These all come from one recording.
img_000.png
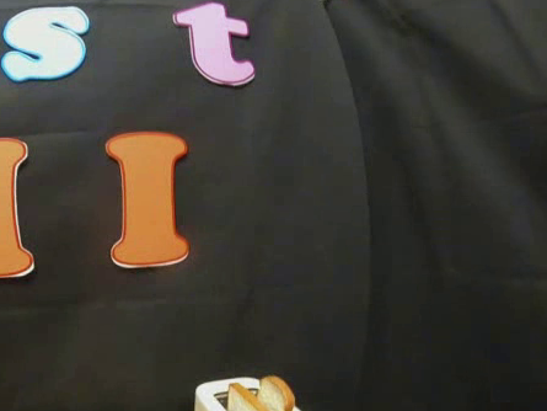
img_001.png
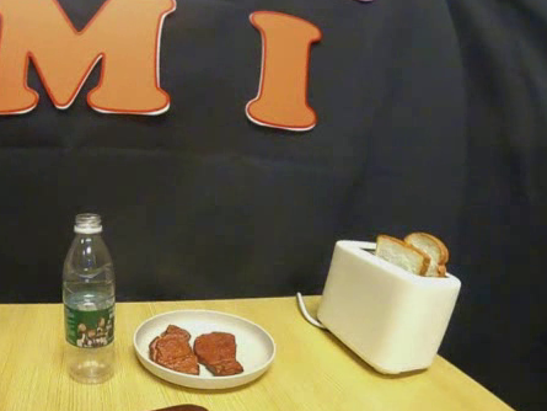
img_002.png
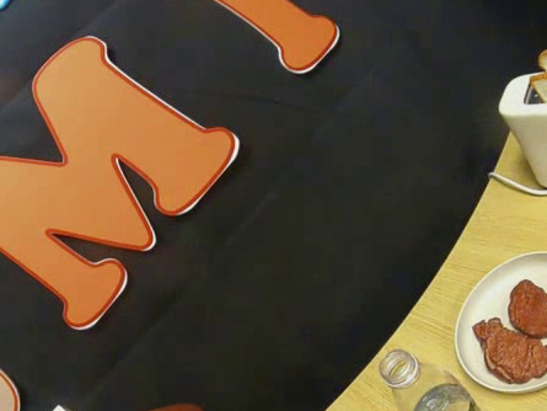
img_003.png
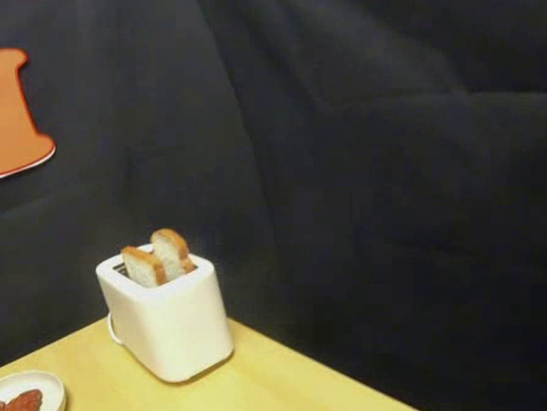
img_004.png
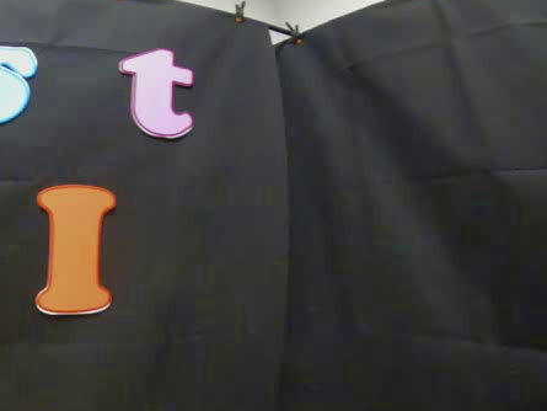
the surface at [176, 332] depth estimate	85 centimetres.
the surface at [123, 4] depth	90 centimetres.
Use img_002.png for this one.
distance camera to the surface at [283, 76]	60 centimetres.
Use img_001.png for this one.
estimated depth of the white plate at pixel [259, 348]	54 centimetres.
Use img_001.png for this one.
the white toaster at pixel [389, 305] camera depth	52 centimetres.
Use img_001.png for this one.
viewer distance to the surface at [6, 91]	59 centimetres.
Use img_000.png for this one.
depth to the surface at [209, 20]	89 centimetres.
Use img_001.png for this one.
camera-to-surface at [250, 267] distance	84 centimetres.
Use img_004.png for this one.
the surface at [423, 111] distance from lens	86 centimetres.
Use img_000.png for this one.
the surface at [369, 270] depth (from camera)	101 centimetres.
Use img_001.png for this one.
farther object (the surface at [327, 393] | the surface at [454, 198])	The surface at [454, 198].
